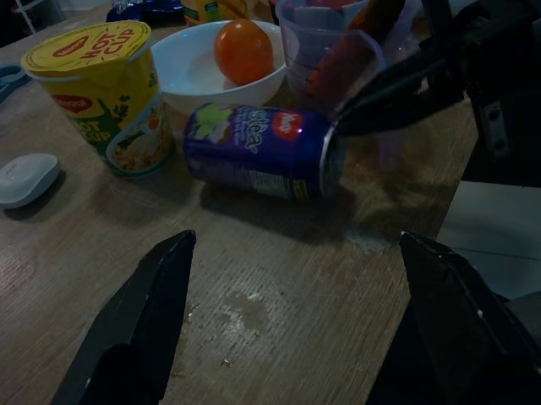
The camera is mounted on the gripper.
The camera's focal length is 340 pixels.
Query: How long is it, the can at 279,152 in centimeters? Just the number.
Result: 12.4
Query: Test: the can at 279,152 width greater than 10 centimetres? (Y/N)
Result: N
